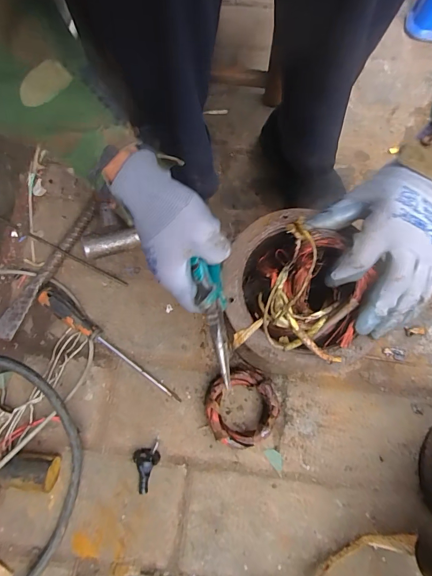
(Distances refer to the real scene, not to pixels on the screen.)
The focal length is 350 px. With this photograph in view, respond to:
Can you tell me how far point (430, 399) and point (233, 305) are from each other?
1.171ft

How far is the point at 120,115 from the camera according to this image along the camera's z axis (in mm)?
302

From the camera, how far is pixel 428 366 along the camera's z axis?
51.9 cm

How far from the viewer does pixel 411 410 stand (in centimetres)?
50.3

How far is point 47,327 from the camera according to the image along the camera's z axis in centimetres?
54.9

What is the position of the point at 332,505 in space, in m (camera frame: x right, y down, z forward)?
(0.151, 0.280, 0.477)

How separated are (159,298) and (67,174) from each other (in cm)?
29.4

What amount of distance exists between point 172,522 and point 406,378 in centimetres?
37.4

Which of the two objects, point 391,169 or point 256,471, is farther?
point 256,471

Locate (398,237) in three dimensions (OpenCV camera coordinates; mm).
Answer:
(153, -43, 292)

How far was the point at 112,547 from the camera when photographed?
1.561 feet

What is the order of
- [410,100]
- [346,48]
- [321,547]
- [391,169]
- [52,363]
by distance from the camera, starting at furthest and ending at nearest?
[410,100]
[52,363]
[321,547]
[391,169]
[346,48]

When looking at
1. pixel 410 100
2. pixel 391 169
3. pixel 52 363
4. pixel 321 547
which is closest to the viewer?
pixel 391 169

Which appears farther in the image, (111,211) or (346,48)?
(111,211)

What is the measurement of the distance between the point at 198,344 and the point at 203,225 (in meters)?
0.29

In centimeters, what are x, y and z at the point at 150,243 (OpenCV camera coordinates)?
(-5.5, -3.8, 29.5)

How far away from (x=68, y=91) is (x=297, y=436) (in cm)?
48.4

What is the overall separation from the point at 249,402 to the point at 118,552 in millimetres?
245

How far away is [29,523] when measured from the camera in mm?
486

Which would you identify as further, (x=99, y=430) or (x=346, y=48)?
(x=99, y=430)

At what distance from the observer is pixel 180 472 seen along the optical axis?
19.43 inches

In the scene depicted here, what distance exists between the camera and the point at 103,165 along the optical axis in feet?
0.92

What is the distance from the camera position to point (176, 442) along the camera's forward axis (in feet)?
1.66
